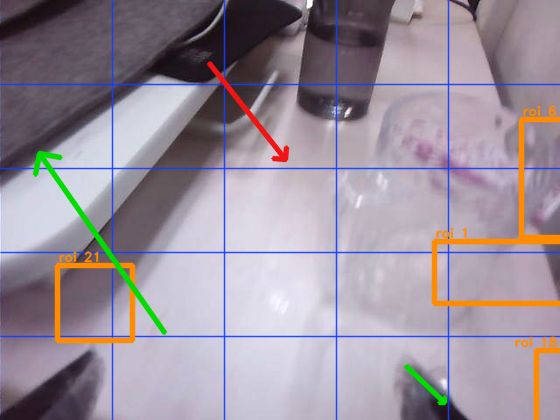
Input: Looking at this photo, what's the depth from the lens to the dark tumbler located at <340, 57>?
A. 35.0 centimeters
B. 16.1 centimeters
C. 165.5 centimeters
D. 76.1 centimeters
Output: A
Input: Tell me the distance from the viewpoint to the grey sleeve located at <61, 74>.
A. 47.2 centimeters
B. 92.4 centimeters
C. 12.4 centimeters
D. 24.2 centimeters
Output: D
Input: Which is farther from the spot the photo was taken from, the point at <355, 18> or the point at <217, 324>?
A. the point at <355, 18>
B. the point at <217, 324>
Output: A
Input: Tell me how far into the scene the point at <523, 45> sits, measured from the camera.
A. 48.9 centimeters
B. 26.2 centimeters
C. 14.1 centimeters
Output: A
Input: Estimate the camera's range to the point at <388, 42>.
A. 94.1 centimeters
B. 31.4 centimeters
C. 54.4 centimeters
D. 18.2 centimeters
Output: C
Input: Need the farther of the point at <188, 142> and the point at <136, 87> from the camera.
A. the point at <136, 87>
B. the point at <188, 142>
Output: B
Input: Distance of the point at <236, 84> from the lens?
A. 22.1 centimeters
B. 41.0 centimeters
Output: B
